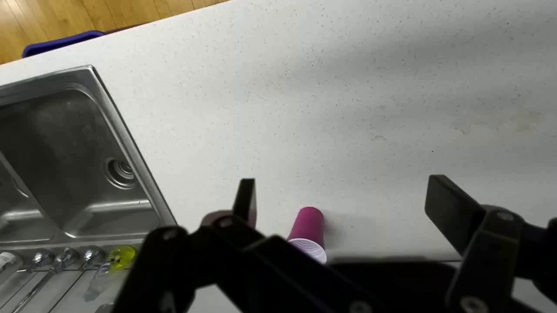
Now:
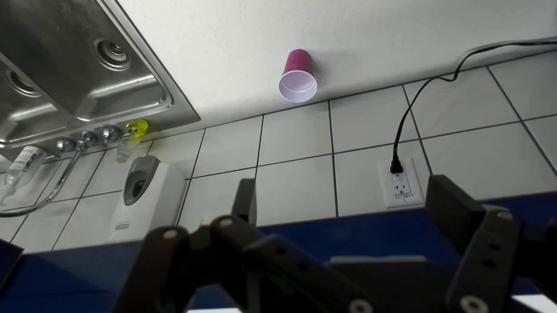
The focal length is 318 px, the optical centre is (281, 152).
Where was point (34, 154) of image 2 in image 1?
[8, 262]
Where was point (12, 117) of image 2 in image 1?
[6, 216]
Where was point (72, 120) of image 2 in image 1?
[59, 234]
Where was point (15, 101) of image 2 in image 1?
[12, 200]
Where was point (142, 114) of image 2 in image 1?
[132, 242]
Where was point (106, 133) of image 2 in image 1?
[88, 255]
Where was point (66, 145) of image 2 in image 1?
[44, 259]
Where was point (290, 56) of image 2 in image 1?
[300, 213]
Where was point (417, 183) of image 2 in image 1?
out of view
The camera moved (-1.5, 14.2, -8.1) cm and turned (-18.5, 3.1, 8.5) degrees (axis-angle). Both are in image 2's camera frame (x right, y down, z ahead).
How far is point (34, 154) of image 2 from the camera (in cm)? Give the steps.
In image 1: (8, 262)
Lens distortion: small
Without the rotation = (8, 262) rotated by (18.5, -3.1, -8.5) degrees = (11, 196)
Shift in y = 196 - 154 = 42 px
Pixels from centre = 196 - 152 = 44 px
Depth = (focal length × move down - pixels from centre × move ahead) / shift = (318 × 14.2 - 44 × (-8.1)) / 42 = (4515.6 - (-356.4)) / 42 = 4872 / 42 = 116.0 cm
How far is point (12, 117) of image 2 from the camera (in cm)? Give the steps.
In image 1: (6, 216)
Lens distortion: small
Without the rotation = (6, 216) rotated by (18.5, -3.1, -8.5) degrees = (-10, 155)
Shift in y = 155 - 117 = 38 px
Pixels from centre = 155 - 152 = 3 px
Depth = (focal length × move down - pixels from centre × move ahead) / shift = (318 × 14.2 - 3 × (-8.1)) / 38 = (4515.6 - (-24.3)) / 38 = 4539.9 / 38 = 119.5 cm
